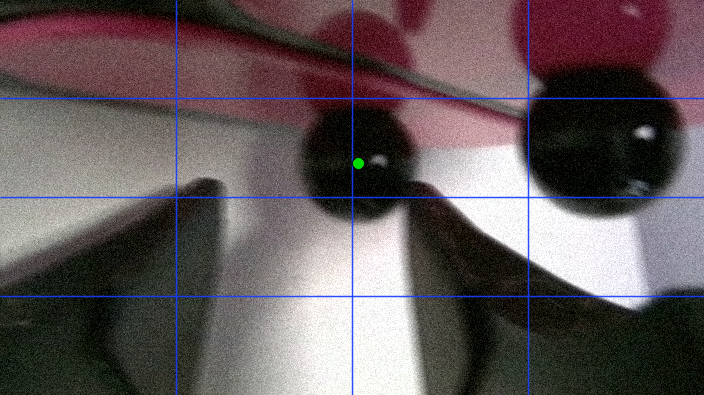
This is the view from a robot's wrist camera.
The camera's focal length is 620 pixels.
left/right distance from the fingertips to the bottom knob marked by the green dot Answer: Right: 0.011 meters.
